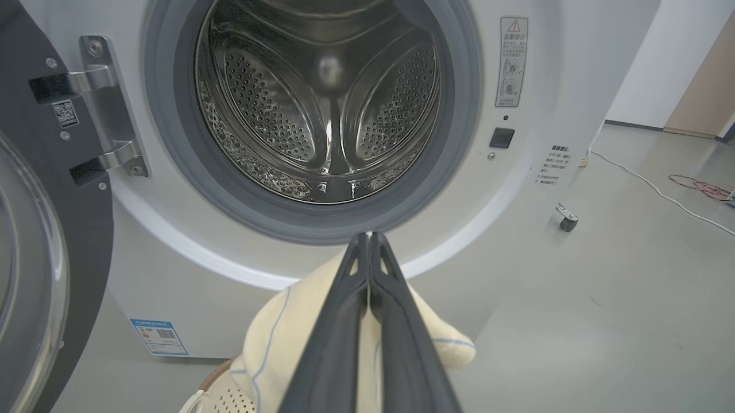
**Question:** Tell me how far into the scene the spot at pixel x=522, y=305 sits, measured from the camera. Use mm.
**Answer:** around 718 millimetres

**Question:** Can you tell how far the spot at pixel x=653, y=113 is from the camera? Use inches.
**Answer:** around 99.8 inches

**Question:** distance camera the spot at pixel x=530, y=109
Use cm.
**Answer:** around 28.9 centimetres

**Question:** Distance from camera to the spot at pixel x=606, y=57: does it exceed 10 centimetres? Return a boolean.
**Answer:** true

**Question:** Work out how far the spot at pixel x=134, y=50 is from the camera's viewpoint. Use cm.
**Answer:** around 23.2 centimetres

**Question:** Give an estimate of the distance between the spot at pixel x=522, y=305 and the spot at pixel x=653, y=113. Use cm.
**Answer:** around 311.9 centimetres

